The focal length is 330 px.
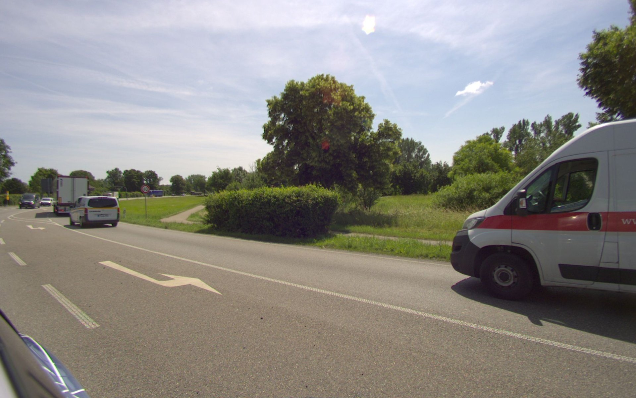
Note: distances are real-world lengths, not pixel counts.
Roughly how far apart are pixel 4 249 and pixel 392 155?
692 inches

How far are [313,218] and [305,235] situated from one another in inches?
37.9

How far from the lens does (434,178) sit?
148 ft

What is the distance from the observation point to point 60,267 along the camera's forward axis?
296 inches

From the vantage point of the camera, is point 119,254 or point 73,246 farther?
point 73,246

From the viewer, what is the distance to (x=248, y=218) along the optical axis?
14745 mm

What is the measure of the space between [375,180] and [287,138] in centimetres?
611

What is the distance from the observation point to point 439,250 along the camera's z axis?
877cm

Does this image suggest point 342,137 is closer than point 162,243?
No

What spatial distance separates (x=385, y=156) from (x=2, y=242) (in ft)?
58.6

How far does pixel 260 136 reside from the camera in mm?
21580

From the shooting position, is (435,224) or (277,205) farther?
(435,224)

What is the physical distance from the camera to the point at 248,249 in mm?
10395

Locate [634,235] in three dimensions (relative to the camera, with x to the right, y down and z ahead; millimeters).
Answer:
(3822, 433, 3931)

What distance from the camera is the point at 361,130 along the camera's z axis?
67.0ft

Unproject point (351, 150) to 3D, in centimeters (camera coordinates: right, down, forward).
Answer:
(234, -281, 1995)

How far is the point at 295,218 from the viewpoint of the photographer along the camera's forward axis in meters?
12.7

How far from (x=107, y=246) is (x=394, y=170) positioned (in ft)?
51.5

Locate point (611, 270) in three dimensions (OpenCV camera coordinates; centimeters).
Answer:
(363, 86, 402)

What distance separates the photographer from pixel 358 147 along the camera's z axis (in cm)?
1944

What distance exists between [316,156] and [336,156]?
202 cm

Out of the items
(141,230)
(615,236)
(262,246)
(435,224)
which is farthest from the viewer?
(141,230)

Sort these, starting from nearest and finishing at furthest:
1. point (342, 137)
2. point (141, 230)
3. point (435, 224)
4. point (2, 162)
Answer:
point (435, 224) → point (342, 137) → point (141, 230) → point (2, 162)
